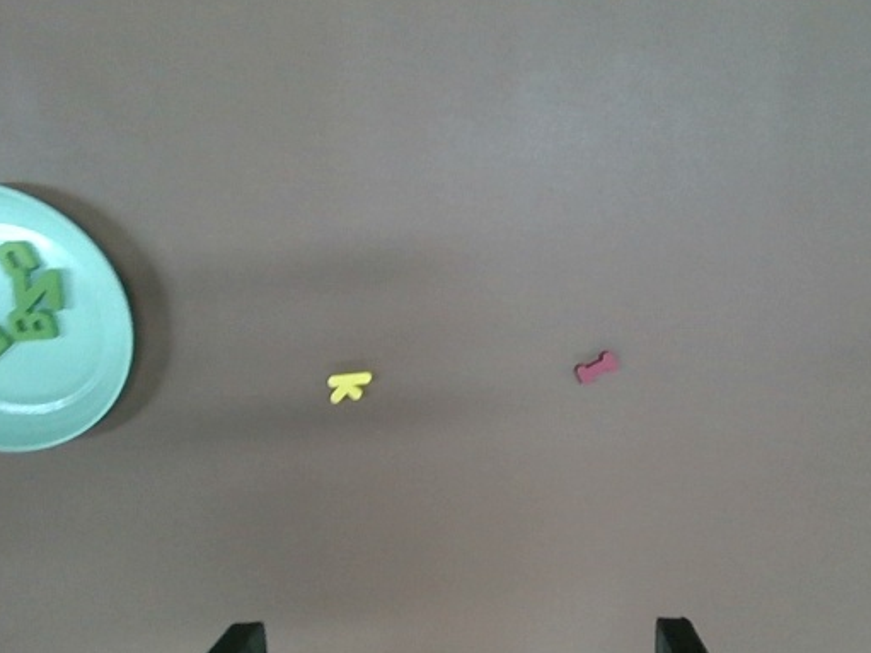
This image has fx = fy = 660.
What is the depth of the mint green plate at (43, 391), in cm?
49.6
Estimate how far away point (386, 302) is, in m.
0.514
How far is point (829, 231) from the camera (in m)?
0.518
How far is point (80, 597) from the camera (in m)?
0.570
